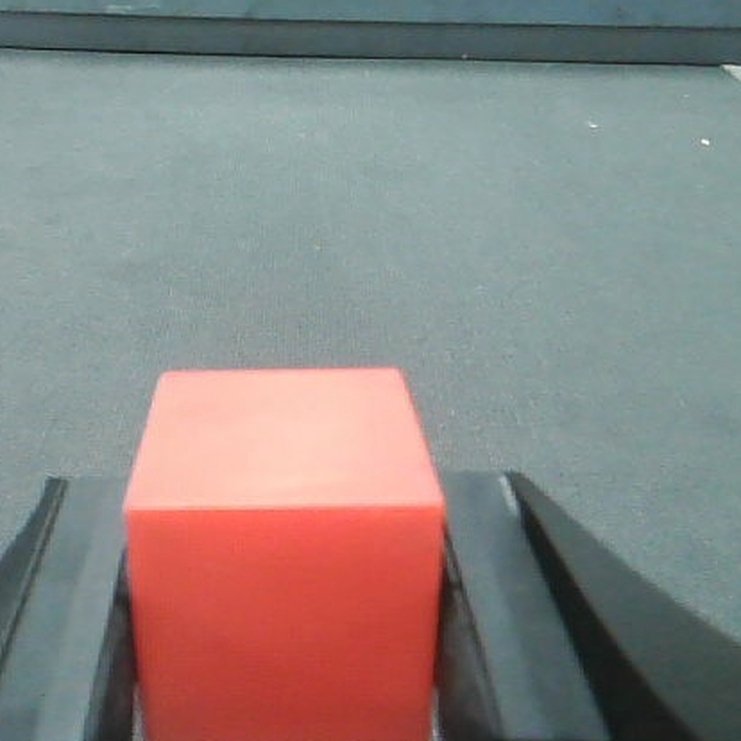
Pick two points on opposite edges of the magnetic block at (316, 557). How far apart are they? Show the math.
Real size ≈ 3.6 cm
Edge pixels: (128, 559), (445, 556)
Size in pixels = √((445 - 128)² + (559 - 556)²) = 317 px
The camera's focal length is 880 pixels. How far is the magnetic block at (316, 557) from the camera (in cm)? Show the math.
Depth = focal length · real size / size in pixels = 880 · 3.6 / 317 = 10.0 cm
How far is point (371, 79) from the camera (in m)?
0.889
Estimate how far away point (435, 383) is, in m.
0.491
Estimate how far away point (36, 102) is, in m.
0.860
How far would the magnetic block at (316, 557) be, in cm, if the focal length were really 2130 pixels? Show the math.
Depth = focal length · real size / size in pixels = 2130 · 3.6 / 317 = 24.2 cm
